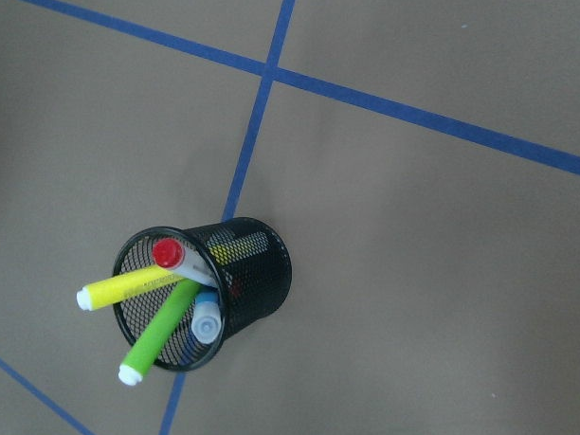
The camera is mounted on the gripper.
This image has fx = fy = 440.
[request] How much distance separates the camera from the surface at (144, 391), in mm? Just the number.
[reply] 417
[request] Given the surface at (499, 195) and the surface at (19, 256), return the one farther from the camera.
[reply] surface at (19, 256)
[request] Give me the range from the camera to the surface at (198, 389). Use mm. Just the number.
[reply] 389
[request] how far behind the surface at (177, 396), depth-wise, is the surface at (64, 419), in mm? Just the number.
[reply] 73
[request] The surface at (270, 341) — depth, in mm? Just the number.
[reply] 353
